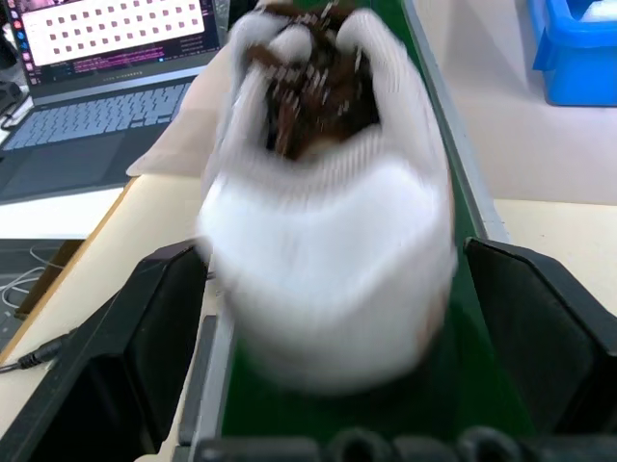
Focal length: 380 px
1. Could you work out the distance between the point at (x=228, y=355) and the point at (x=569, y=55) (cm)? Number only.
26.7
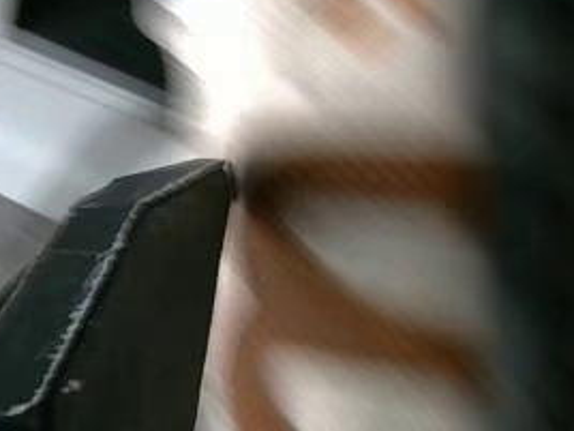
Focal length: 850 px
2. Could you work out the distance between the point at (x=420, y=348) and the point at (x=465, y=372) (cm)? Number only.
0.6
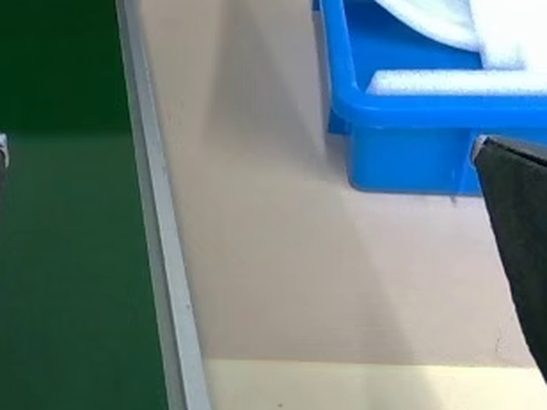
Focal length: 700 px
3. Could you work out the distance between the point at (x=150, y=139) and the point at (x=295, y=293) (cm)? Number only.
9.0
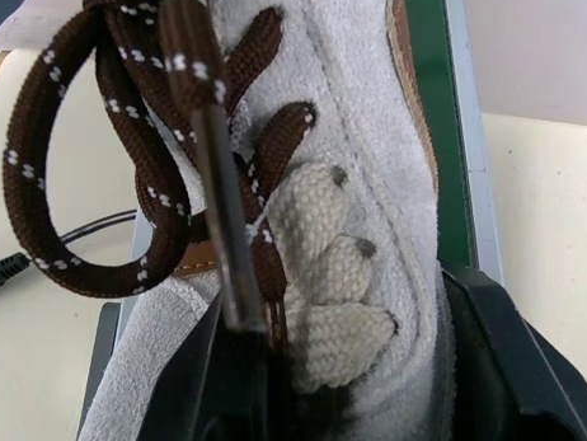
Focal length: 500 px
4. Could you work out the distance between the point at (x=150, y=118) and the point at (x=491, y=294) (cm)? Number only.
5.5
